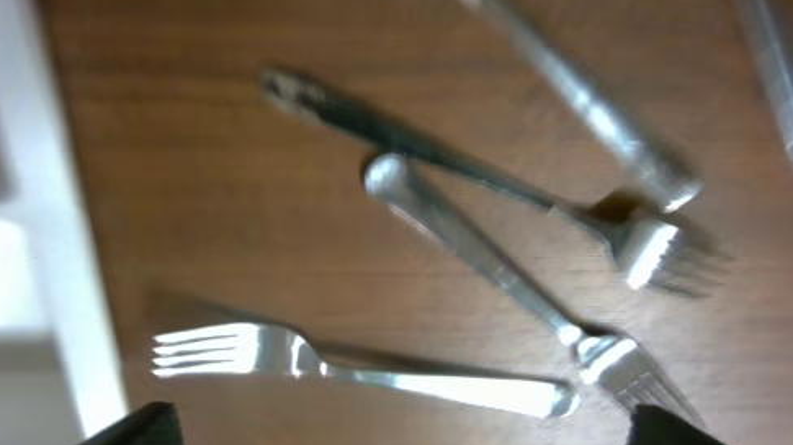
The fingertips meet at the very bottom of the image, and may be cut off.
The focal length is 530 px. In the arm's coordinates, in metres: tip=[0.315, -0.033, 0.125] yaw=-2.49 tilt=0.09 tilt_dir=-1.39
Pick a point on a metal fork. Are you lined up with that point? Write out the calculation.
Metal fork: pixel (663, 252)
Going straight down, the gripper lands at: (387, 212)
Error right in the image ≈ 0.118 m
Error up in the image ≈ -0.018 m
Image right, in the arm's axes = (cos(yaw), sin(yaw)) = (cos(-2.49), sin(-2.49)) = (-0.795, -0.606)
Image up, in the arm's axes = (-sin(yaw), cos(yaw)) = (0.606, -0.795)
Move = error right · image right + error up · image up = 0.118 · (-0.795, -0.606) + (-0.018) · (0.606, -0.795) = (-0.105, -0.057) m
Goal = tip + move = (0.315, -0.033) + (-0.105, -0.057) = (0.210, -0.090) m
Distance to move = √((-0.105)² + (-0.057)²) = 0.119 m
Lined up (within 0.02 m)? 0.119 ≥ 0.02, so no
